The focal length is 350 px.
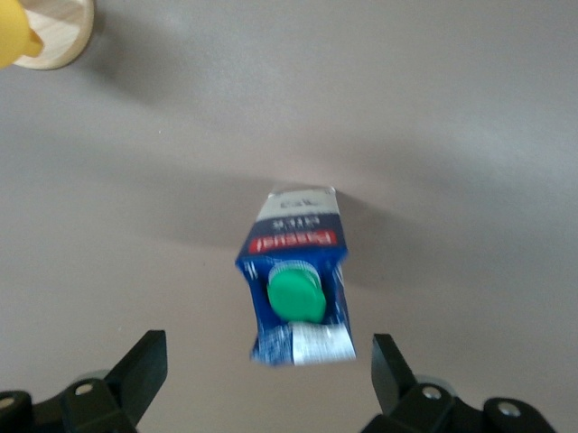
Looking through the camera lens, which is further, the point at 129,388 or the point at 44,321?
the point at 44,321

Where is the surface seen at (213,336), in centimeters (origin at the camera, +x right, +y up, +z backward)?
(-10.2, -15.2, -45.6)

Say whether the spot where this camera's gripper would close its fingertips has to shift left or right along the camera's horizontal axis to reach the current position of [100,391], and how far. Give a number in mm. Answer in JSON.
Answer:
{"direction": "left", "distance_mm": 47}

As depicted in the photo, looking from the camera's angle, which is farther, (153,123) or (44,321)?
(44,321)

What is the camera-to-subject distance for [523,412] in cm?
9.3

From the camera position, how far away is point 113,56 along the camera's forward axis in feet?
1.19

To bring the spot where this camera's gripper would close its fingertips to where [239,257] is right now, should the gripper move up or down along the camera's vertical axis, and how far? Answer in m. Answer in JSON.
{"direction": "up", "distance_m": 0.039}

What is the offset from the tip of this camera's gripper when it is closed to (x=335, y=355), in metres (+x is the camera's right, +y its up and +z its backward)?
(0.037, -0.021, -0.049)

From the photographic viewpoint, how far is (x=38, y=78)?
37.3cm

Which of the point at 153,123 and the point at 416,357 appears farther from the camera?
the point at 416,357

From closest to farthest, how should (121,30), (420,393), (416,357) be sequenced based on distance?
(420,393) < (121,30) < (416,357)

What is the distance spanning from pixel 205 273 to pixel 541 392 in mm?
461

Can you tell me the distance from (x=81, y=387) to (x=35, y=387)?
0.53m

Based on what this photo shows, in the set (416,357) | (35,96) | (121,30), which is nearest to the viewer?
(121,30)

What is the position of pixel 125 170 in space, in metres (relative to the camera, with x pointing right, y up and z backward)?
(-0.190, 0.056, -0.397)

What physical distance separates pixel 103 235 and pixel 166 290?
10.1cm

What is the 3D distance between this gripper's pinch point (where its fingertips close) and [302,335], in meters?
0.05

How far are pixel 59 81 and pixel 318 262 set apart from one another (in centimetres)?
35.6

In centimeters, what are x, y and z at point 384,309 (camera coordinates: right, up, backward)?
(11.4, -11.0, -43.1)

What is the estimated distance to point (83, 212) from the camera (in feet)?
1.36

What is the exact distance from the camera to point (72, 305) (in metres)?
0.45

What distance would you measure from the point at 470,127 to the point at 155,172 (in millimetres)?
345

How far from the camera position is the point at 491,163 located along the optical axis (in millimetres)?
373

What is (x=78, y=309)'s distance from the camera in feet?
1.50

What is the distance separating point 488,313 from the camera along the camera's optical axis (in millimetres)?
424

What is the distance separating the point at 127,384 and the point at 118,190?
0.33 m

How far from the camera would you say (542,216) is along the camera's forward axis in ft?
1.27
